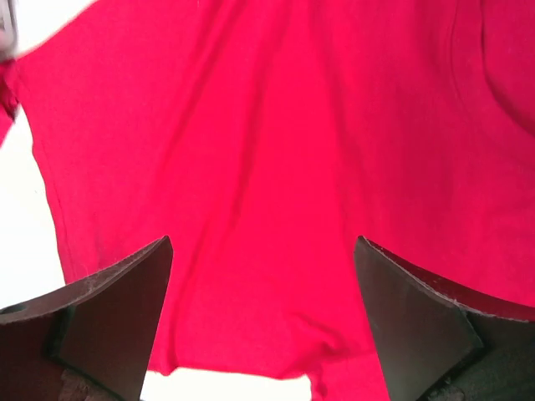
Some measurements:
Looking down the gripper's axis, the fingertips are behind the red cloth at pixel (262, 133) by 14.9 cm.
